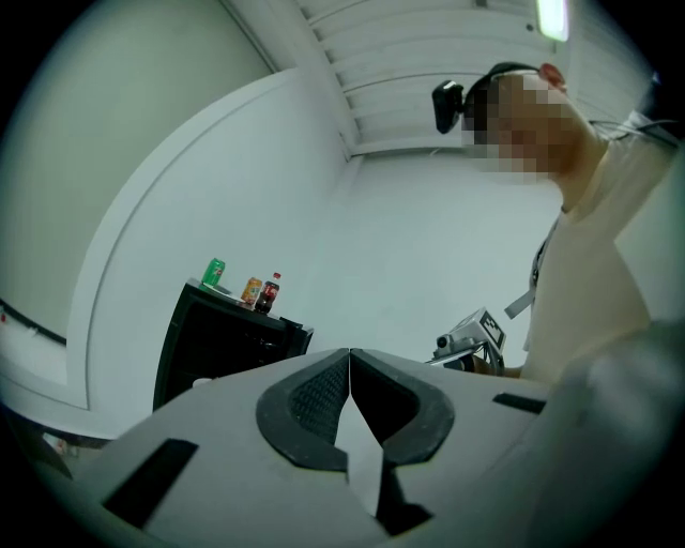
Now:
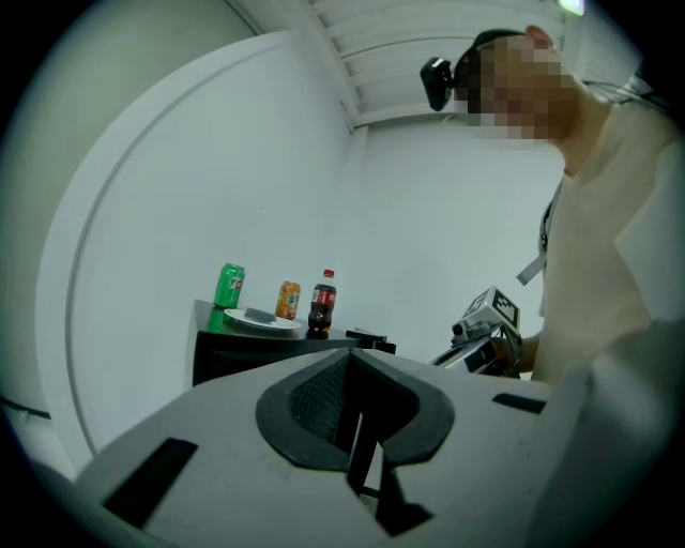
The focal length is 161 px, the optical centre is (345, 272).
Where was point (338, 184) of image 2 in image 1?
[324, 207]
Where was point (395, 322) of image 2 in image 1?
[340, 328]
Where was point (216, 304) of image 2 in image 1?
[203, 282]
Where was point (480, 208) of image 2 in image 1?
[439, 239]
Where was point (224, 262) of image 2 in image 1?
[213, 258]
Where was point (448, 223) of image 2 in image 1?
[405, 250]
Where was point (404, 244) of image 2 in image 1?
[362, 264]
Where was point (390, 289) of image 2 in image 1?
[342, 300]
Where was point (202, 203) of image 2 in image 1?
[207, 215]
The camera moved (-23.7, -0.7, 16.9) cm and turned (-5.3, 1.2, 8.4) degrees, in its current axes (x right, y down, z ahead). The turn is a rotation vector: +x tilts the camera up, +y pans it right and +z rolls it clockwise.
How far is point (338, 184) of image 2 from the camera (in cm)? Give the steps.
Match in image 1: (324, 207)
Lens distortion: too large to triangulate
Estimated depth ≈ 103.5 cm
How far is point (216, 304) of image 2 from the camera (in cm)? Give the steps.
Match in image 1: (203, 282)
Lens distortion: too large to triangulate
Estimated depth ≈ 33.5 cm
